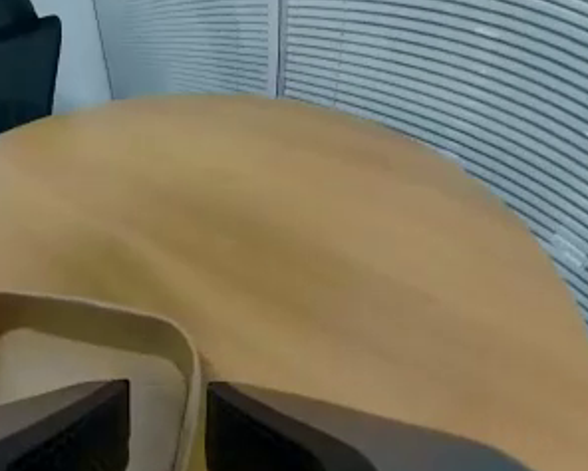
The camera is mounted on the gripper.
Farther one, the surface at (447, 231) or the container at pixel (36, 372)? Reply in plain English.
Of the surface at (447, 231) and the container at pixel (36, 372), the one sitting further away is the surface at (447, 231).
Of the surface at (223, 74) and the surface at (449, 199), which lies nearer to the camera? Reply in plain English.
In the comparison between the surface at (223, 74) and the surface at (449, 199), the closer to the camera is the surface at (449, 199).
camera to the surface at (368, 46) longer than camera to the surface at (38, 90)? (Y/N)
N
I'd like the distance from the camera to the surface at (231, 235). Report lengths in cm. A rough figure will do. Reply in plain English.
Along the camera's viewing axis, the surface at (231, 235) is 26 cm out.
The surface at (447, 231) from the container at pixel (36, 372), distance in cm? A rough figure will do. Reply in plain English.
The actual distance between the surface at (447, 231) and the container at pixel (36, 372) is close to 37 cm.
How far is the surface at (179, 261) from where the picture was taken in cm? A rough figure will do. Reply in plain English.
The surface at (179, 261) lies at roughly 23 cm from the camera.
